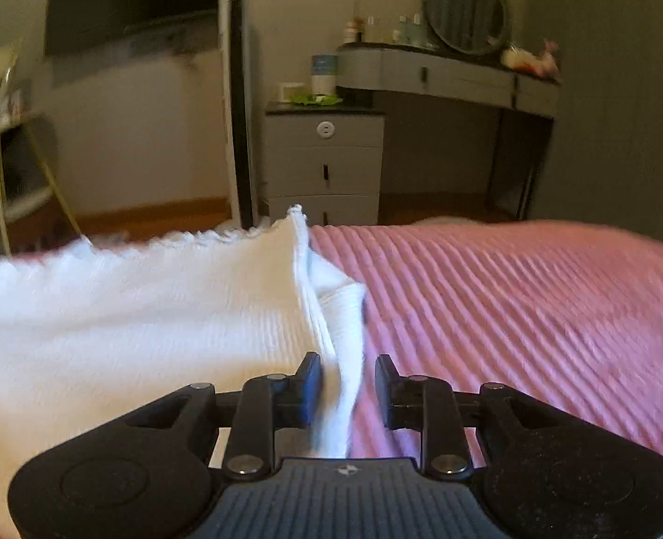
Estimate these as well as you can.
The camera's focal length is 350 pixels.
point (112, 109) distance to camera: 51.0 in
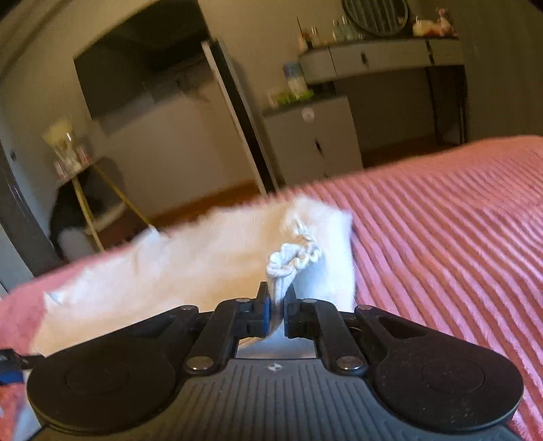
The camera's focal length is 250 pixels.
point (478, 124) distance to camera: 37.7 in
